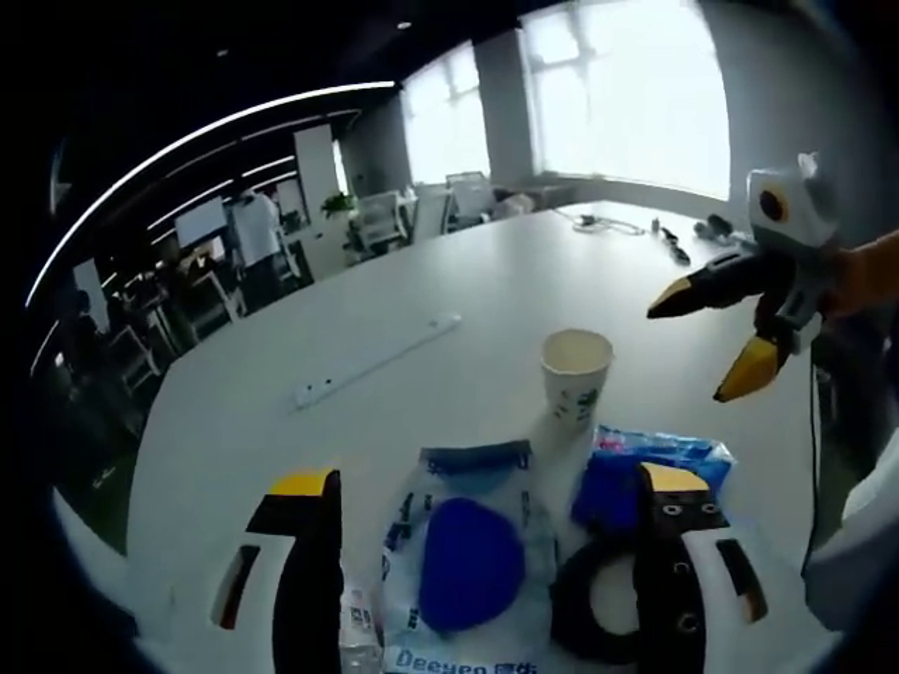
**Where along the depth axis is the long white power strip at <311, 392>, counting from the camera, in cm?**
38

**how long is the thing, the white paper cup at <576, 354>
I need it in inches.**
4

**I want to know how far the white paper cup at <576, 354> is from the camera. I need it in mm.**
290

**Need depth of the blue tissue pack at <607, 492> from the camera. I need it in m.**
0.21

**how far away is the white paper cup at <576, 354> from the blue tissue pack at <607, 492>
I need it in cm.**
14

